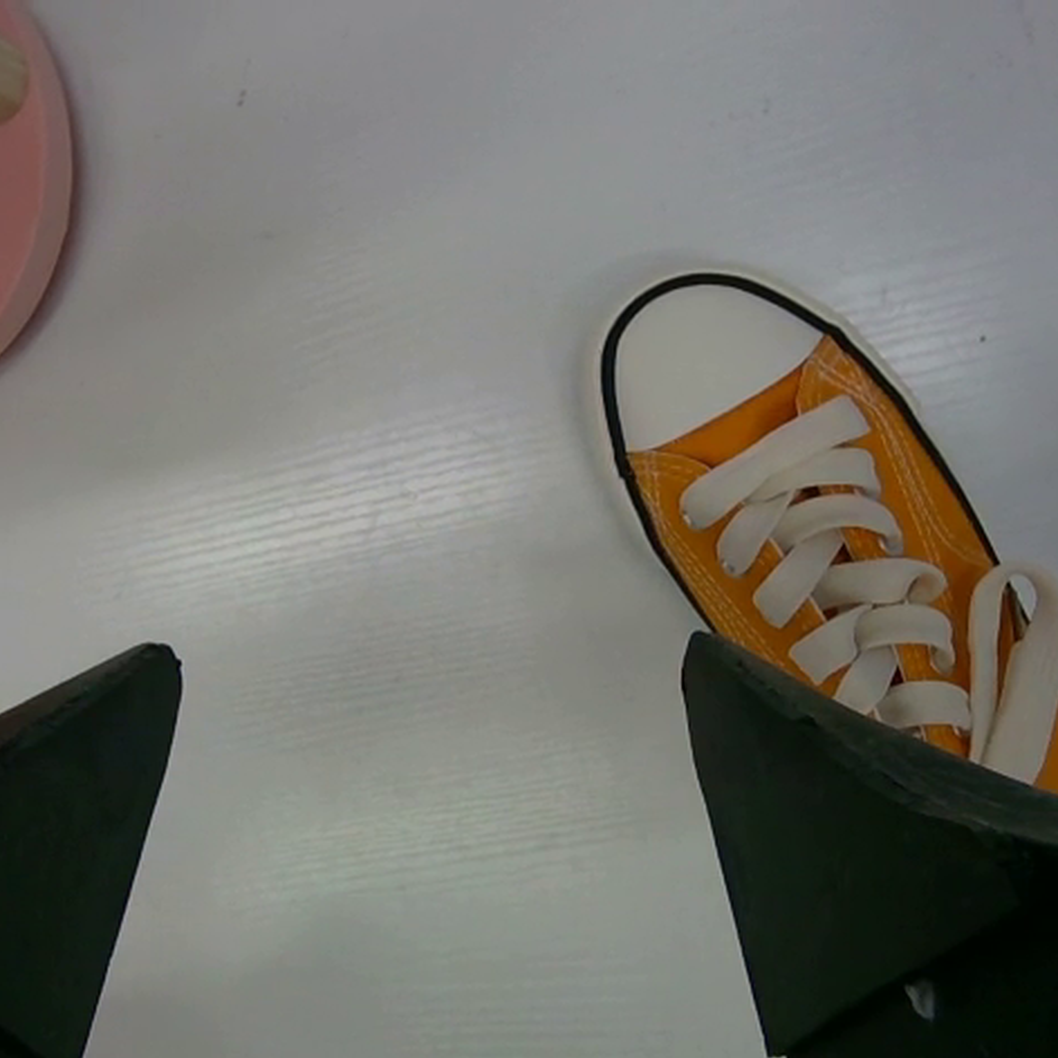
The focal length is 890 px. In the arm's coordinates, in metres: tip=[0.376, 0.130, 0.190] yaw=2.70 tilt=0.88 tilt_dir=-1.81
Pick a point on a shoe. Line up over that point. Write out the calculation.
Shoe: at (796, 498)
Where the gripper would land: (561, 591)
Error right in the picture ≈ 0.071 m
Error up in the picture ≈ 0.028 m
Picture right, in the arm's axes = (cos(yaw), sin(yaw)) = (cos(2.70), sin(2.70)) = (-0.904, 0.427)
Picture up, in the arm's axes = (-sin(yaw), cos(yaw)) = (-0.427, -0.904)
Move = error right × picture right + error up × picture up = 0.071 × (-0.904, 0.427) + 0.028 × (-0.427, -0.904) = (-0.076, 0.005) m
Goal = tip + move = (0.376, 0.130) + (-0.076, 0.005) = (0.300, 0.135) m
Distance to move = √((-0.076)² + 0.005²) = 0.076 m
Lined up already (within 0.02 m)? 0.076 ≥ 0.02, so no
